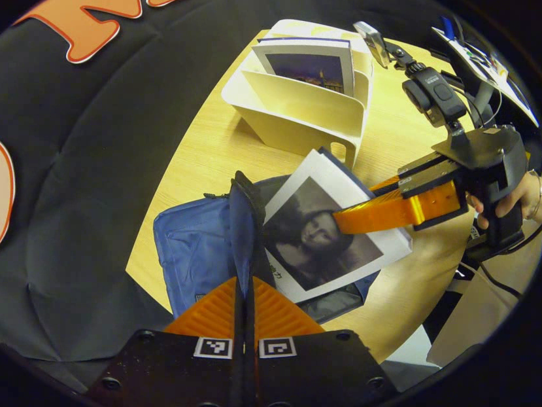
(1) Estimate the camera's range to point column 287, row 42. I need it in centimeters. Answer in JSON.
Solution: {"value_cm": 23.2}
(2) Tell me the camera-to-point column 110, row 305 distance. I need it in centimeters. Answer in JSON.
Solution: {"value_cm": 39.3}
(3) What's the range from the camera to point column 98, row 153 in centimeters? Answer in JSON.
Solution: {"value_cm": 29.5}
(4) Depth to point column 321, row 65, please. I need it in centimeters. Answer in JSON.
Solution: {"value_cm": 25.7}
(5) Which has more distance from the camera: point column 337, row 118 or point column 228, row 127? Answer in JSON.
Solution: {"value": "point column 228, row 127"}
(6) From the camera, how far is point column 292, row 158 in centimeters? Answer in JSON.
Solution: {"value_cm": 44.5}
